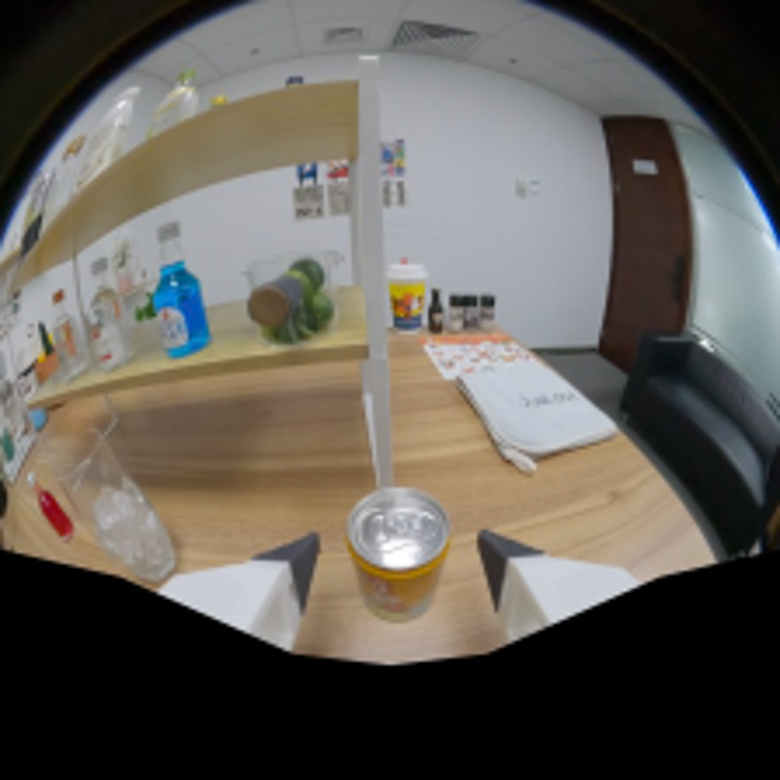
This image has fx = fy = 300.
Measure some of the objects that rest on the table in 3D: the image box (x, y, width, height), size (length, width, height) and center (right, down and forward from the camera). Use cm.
- yellow beverage can: [348, 488, 101, 135], [5.3, 5.0, 9.6], [0.5, 11.2, 16.4] cm

